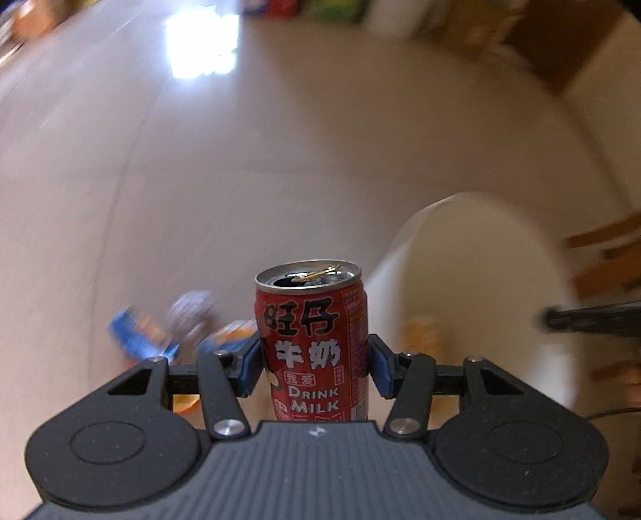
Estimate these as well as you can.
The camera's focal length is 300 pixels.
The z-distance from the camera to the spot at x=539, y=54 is 131.0 centimeters.
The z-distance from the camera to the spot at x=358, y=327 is 12.1 centimeters.
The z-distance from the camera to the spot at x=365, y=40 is 92.0 centimeters.
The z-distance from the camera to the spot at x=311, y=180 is 56.4 centimeters.
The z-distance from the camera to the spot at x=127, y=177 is 48.8 centimeters.
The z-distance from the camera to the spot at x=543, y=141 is 91.2 centimeters.
